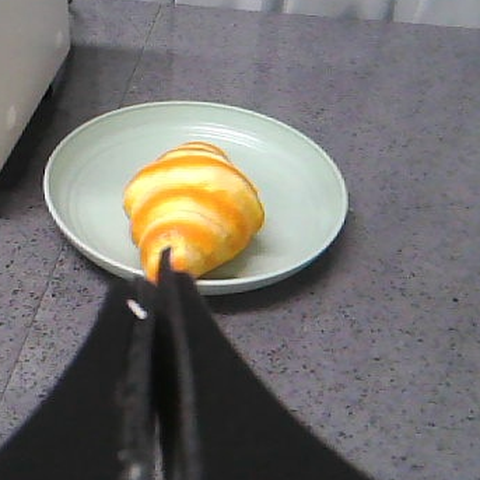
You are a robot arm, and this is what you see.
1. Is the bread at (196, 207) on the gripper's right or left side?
Right, that's it.
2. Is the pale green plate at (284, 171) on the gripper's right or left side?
Pretty sure it's right.
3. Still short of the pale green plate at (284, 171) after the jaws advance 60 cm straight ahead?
No
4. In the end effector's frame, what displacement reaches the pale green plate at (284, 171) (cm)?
It's 9.6 cm right, 11.9 cm down and 35.0 cm forward.
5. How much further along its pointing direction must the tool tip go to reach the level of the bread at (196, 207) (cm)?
Roughly 24.2 cm ahead of the tips.
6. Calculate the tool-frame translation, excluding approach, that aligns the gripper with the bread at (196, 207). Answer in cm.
In the gripper frame, pointing the fingers straight at the bread at (196, 207) calls for a shift of 2.6 cm right and 9.5 cm down.
